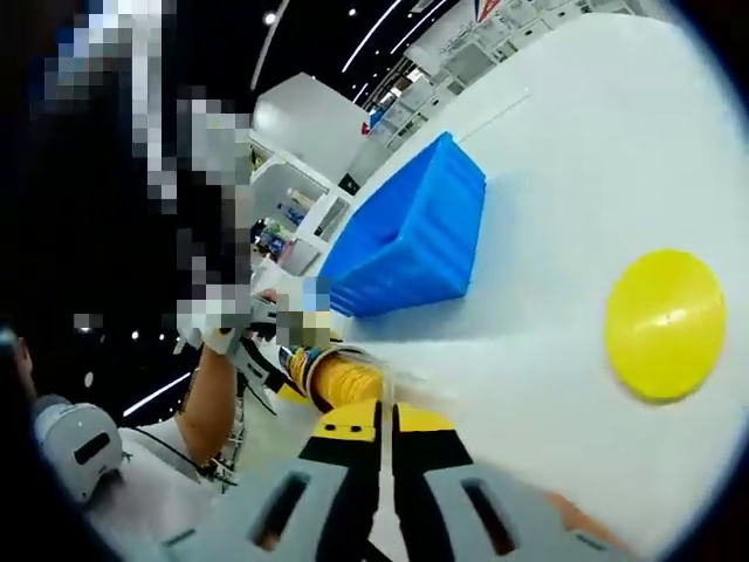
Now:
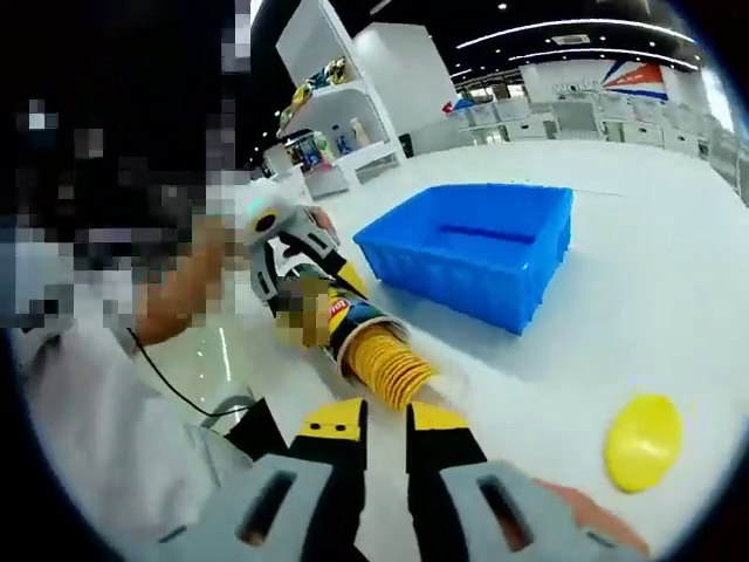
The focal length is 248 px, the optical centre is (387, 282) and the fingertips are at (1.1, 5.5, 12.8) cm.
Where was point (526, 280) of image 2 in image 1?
[425, 244]
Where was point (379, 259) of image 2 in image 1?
[343, 298]
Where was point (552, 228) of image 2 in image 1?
[433, 180]
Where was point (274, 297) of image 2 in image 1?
[268, 378]
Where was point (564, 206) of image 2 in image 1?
[438, 154]
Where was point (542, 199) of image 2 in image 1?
[424, 160]
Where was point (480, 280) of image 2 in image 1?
[392, 269]
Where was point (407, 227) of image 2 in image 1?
[353, 259]
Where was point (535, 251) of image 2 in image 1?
[414, 213]
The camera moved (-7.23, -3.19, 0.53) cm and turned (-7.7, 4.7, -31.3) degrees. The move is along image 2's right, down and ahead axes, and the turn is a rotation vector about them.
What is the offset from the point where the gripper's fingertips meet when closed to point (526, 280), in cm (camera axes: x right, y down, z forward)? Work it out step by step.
In image 1: (425, 244)
Lens distortion: too large to triangulate
Depth ≈ 15.5 cm
Right of the camera ≈ 9.8 cm
Down from the camera ≈ -0.1 cm
Offset = (right, down, depth) - fingertips = (9.8, -0.1, 15.5) - (1.1, 5.5, 12.8) = (8.7, -5.6, 2.7) cm
Between the fingers? no
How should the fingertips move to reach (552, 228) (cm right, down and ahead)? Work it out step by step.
In image 1: (433, 180)
Lens distortion: too large to triangulate
Depth ≈ 16.5 cm
Right of the camera ≈ 13.5 cm
Down from the camera ≈ -4.4 cm
Offset = (right, down, depth) - fingertips = (13.5, -4.4, 16.5) - (1.1, 5.5, 12.8) = (12.4, -9.9, 3.7) cm
Between the fingers? no
